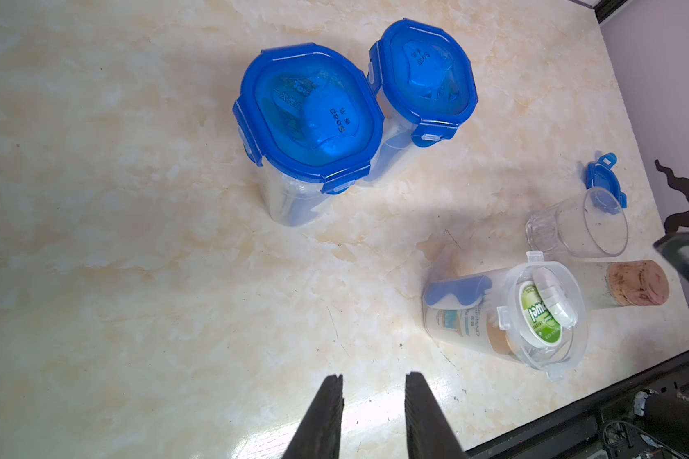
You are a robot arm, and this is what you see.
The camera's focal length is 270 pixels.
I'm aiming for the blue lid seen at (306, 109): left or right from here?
My answer: left.
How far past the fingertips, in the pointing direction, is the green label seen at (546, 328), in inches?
I'd say 3.4in.
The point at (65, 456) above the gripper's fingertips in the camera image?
No.
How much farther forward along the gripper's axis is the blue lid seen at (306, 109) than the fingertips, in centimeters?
11.2cm more.
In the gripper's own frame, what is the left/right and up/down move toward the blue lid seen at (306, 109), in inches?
Move the gripper 1.5in to the left and 3.0in up.
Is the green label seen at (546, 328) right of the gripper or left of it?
right
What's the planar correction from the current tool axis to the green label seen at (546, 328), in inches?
You'd move 5.0in to the right and 2.3in down.
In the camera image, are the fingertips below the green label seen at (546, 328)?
Yes.
